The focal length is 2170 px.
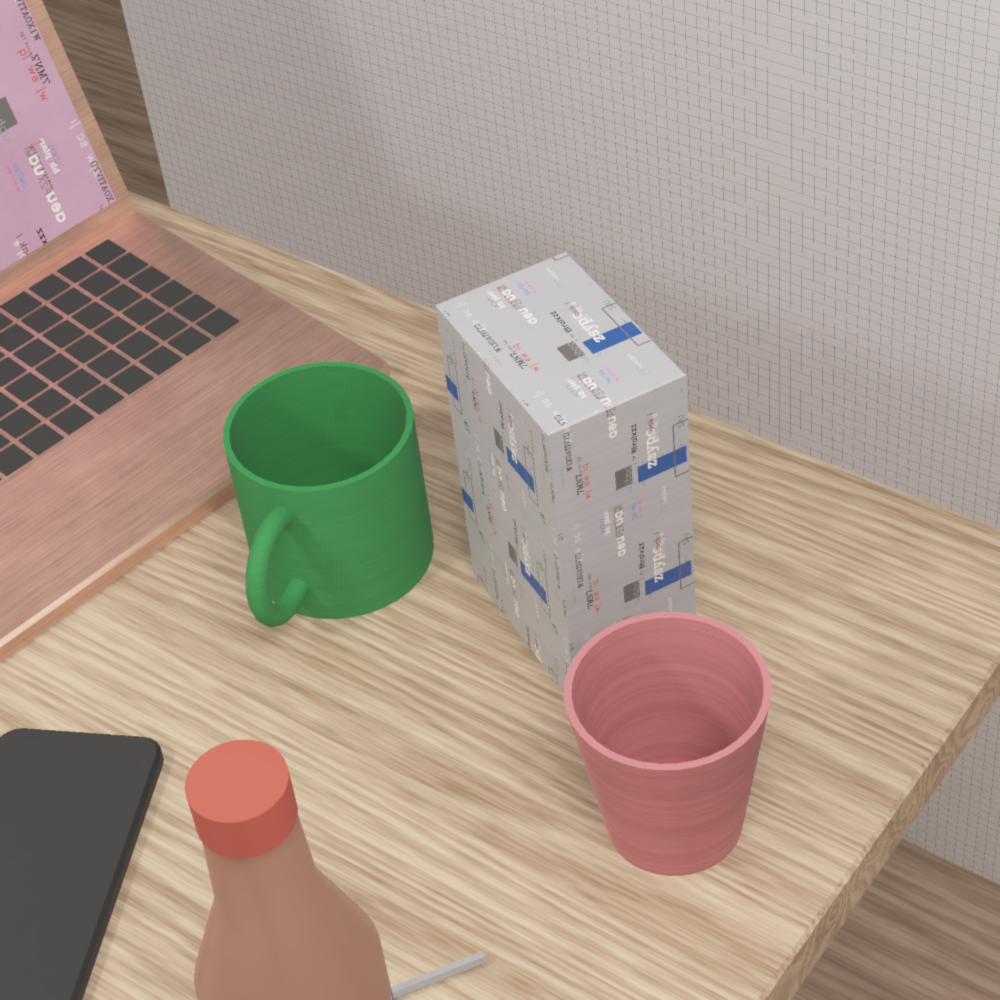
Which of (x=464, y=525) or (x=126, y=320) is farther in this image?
(x=126, y=320)

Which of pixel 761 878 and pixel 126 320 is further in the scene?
pixel 126 320

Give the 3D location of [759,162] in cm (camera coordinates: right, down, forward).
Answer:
(16.0, -20.9, 134.0)

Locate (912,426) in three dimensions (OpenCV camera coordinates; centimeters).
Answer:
(26.8, -4.8, 140.5)

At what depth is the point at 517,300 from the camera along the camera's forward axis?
0.875m

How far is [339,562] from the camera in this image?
37.52 inches

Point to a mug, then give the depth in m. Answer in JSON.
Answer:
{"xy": [335, 525], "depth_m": 0.937}

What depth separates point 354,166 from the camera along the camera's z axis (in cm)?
158.2

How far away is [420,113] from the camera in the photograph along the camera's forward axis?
1502 millimetres

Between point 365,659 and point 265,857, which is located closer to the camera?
point 265,857

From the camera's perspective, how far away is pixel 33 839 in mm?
893

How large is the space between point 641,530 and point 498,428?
7.2cm

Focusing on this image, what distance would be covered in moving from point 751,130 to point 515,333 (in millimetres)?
515

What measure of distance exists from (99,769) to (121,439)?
0.204 meters

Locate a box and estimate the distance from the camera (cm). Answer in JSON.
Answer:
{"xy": [568, 457], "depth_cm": 83.0}

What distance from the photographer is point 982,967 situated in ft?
5.288

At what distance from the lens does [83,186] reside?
1.176m

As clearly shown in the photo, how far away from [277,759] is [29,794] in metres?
0.321

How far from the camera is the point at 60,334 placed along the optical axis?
112.3 cm
